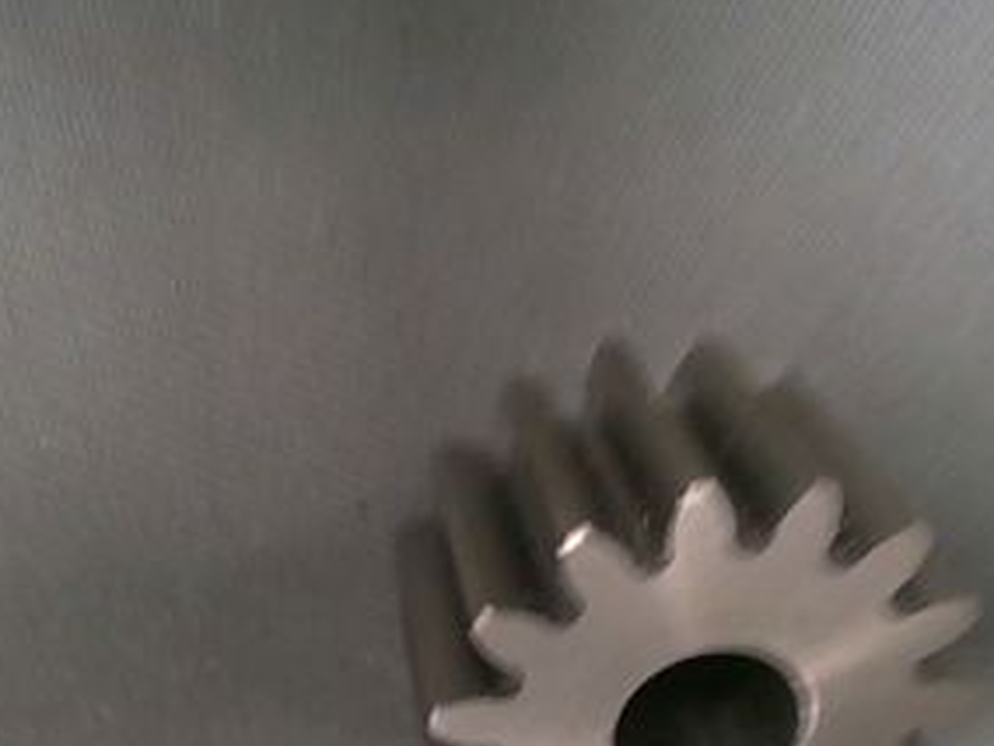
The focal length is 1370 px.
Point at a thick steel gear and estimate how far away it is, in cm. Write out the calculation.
Position in the image: (673, 625)
Opposite edges: (409, 655), (938, 598)
Apparent size = √((938 − 409)² + (655 − 598)²) = 532 px
Actual size ≈ 4.1 cm
Depth = focal length × actual size / apparent size = 1370 × 4.1 / 532 = 10.6 cm
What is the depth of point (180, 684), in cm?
12.6
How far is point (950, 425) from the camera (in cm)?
12.5
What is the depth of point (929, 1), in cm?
10.5
